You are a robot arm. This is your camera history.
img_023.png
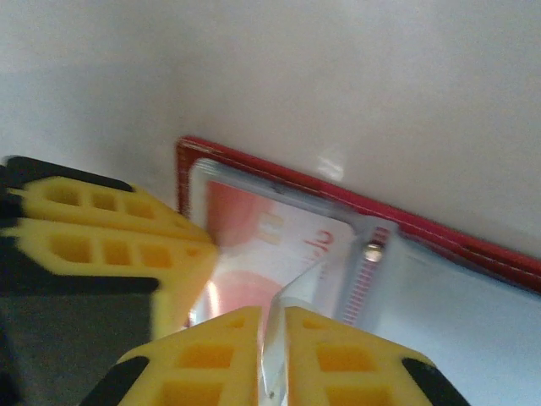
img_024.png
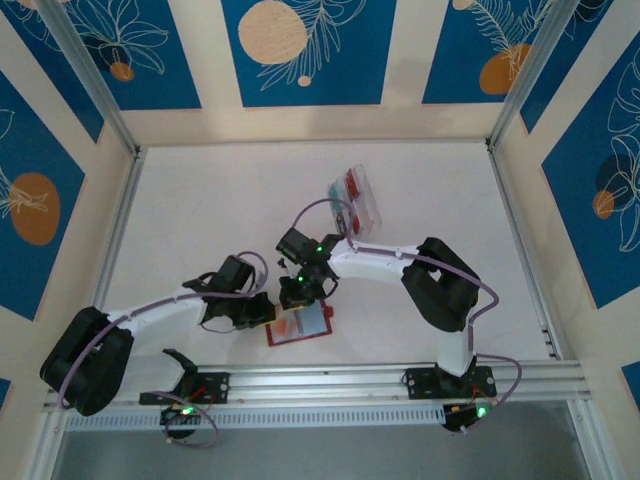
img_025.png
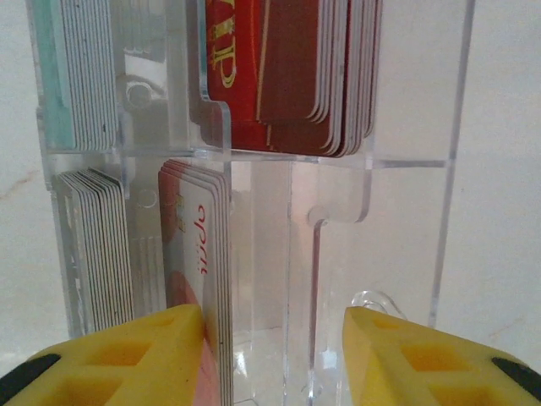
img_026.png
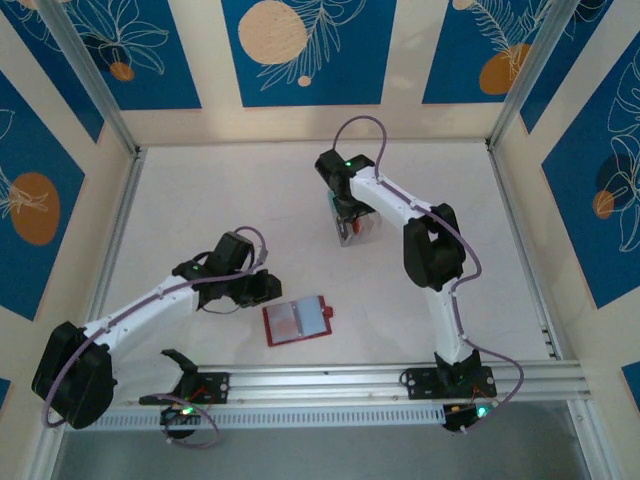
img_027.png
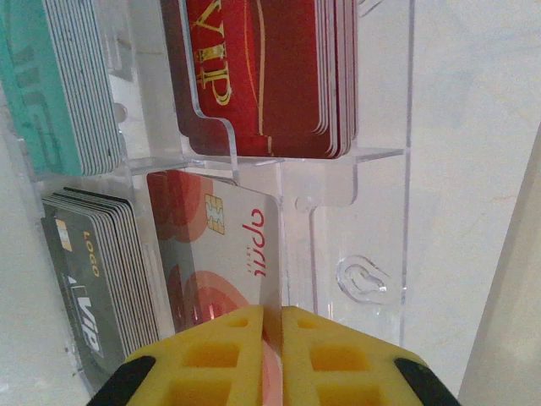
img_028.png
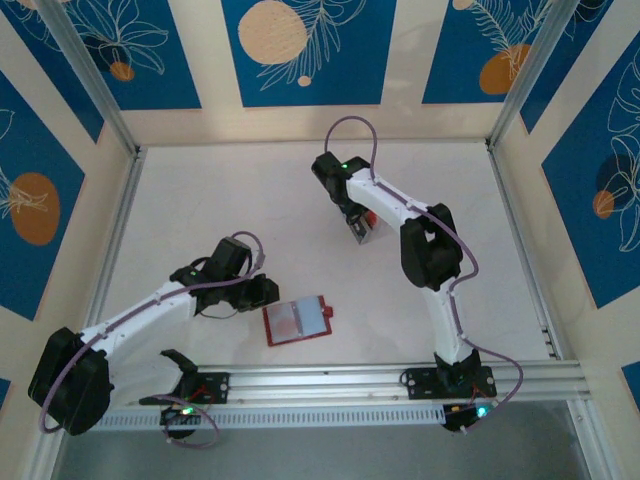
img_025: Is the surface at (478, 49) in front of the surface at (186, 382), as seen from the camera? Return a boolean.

false

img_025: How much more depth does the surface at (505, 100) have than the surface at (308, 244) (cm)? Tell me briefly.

3.0 cm behind.

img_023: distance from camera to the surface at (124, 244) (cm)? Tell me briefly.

Looks like 10.0 cm.

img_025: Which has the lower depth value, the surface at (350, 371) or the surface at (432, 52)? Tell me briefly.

The surface at (350, 371), I think.

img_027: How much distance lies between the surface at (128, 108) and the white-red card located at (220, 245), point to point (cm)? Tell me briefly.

~7.8 cm

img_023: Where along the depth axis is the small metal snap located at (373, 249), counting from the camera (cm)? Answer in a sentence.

It's roughly 10.1 cm from the lens.

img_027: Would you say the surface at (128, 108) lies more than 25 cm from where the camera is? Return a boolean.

false

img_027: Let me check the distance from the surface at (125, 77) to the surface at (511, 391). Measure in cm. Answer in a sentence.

My estimate is 53.7 cm.

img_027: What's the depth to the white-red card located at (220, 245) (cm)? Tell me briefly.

Approximately 10.0 cm.

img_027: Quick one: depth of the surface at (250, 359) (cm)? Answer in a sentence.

It's roughly 6.3 cm from the lens.

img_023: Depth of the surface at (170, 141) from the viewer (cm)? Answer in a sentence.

That's 13.3 cm.

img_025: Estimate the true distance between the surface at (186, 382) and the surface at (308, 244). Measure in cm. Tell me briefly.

Estimated: 10.9 cm.

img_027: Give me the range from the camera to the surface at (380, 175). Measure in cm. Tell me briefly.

About 24.5 cm from the camera.

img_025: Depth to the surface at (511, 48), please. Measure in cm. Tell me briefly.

20.1 cm, roughly.

